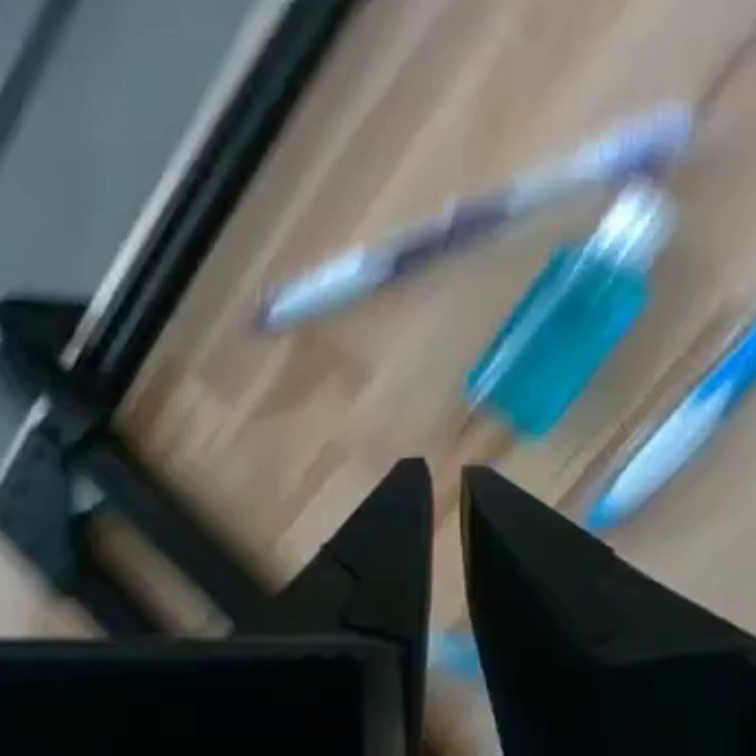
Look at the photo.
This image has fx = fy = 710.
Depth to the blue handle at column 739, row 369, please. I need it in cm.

Maybe 23.3cm.

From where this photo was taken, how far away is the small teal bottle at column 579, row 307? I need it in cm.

Its depth is about 24.3cm.

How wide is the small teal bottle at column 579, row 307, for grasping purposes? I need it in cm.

That'd be about 3.5cm.

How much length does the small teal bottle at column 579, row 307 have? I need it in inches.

My estimate is 3.8in.

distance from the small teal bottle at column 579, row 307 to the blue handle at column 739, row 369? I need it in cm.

Just about 5.5cm.

